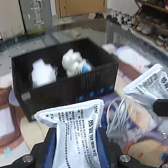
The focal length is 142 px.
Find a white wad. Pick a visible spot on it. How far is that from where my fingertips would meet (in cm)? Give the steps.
Where the fingertips would meet: pixel (76, 131), depth: about 13.1 cm
White wad: pixel (42, 74), depth: about 24.1 cm
Forward = object depth - fingertip depth = 24.1 - 13.1 = 11.0 cm
Right of the fingertips: about -6.0 cm
Down from the fingertips: about -7.0 cm
Total distance = sqrt(forward^2 + right^2 + down^2) = sqrt(11.0^2 + (-6.0)^2 + (-7.0)^2) = 14.4 cm
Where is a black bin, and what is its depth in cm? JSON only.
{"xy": [68, 89], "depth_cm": 22.2}
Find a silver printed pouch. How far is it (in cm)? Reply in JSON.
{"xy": [75, 138], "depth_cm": 12.0}
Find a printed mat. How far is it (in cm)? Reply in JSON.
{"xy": [1, 123], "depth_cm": 23.9}
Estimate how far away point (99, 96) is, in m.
0.270
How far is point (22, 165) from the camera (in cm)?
7.0
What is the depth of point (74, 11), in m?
2.022
